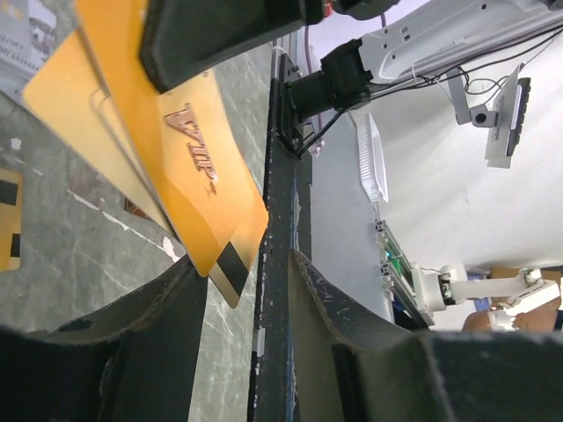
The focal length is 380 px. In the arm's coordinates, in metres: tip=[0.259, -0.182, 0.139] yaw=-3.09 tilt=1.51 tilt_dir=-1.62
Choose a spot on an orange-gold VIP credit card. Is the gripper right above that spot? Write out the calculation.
Orange-gold VIP credit card: pixel (175, 122)
Where the gripper would land: (58, 312)
Gap right in the picture ~ -0.054 m, ignoring height (the point only appears right of the landing spot because of the viewpoint)
Gap up in the picture ~ 0.023 m
Picture right, in the arm's axes = (cos(yaw), sin(yaw)) = (cos(-3.09), sin(-3.09)) = (-0.999, -0.052)
Picture up, in the arm's axes = (-sin(yaw), cos(yaw)) = (0.052, -0.999)
Move = gap right * picture right + gap up * picture up = -0.054 * (-0.999, -0.052) + 0.023 * (0.052, -0.999) = (0.055, -0.020) m
New position = tip + move = (0.259, -0.182) + (0.055, -0.020) = (0.314, -0.202) m
Distance to move = sqrt(0.055**2 + (-0.020)**2) = 0.059 m
Lined up (within 0.02 m)? 0.059 >= 0.02, so no
